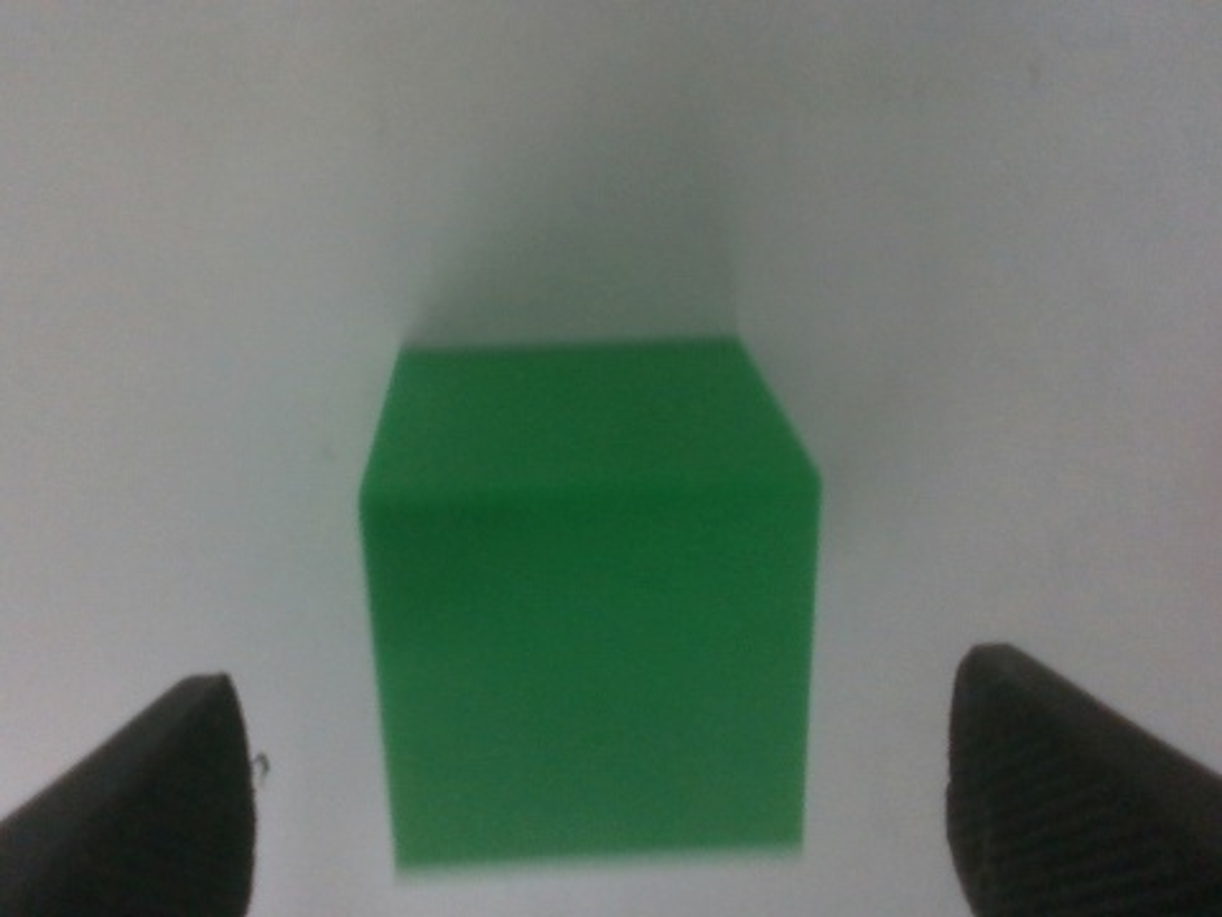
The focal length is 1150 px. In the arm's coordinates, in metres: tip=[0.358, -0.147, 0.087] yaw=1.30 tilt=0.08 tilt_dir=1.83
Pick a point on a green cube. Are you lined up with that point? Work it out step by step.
Green cube: at (594, 604)
Going straight down, the gripper lands at: (615, 722)
Error right in the picture ≈ -0.002 m
Error up in the picture ≈ 0.014 m
Picture right, in the arm's axes = (cos(yaw), sin(yaw)) = (cos(1.30), sin(1.30)) = (0.267, 0.964)
Picture up, in the arm's axes = (-sin(yaw), cos(yaw)) = (-0.964, 0.267)
Move = error right · picture right + error up · picture up = -0.002 · (0.267, 0.964) + 0.014 · (-0.964, 0.267) = (-0.014, 0.002) m
Target = tip + move = (0.358, -0.147) + (-0.014, 0.002) = (0.344, -0.145) m
Distance to move = √((-0.014)² + 0.002²) = 0.014 m
Lined up (within 0.02 m)? 0.014 < 0.02, so yes
